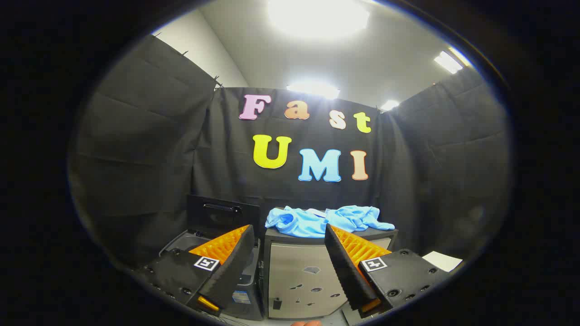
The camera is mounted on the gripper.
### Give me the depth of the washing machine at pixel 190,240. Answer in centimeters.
Roughly 47.2 centimeters

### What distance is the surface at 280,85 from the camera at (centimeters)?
Roughly 259.7 centimeters

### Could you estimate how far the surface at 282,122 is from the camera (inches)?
Roughly 50.6 inches

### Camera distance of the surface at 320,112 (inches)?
Roughly 52.2 inches

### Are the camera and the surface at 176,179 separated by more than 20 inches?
Yes

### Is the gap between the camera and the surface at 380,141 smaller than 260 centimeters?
Yes

